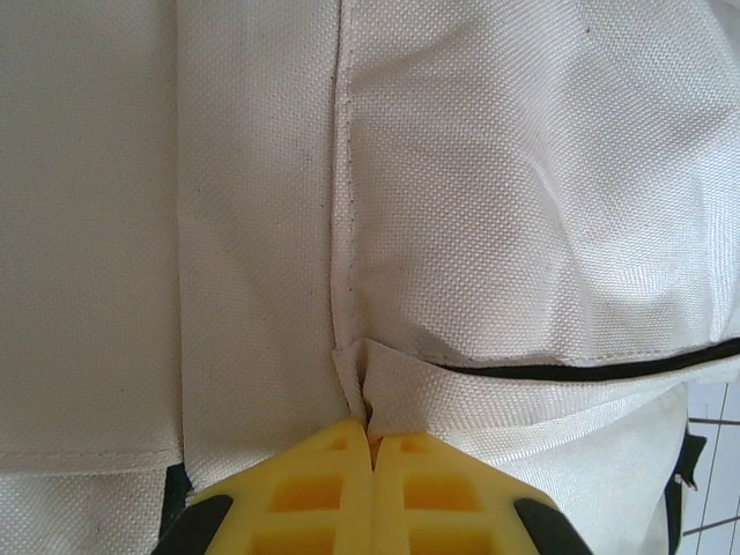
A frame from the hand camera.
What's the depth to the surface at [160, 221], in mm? 95
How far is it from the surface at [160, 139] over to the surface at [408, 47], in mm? 56
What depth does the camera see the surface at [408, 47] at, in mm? 96
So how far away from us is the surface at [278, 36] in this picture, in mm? 91
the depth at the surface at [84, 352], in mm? 91
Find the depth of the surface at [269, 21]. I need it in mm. 90
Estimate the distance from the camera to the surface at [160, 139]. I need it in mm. 94
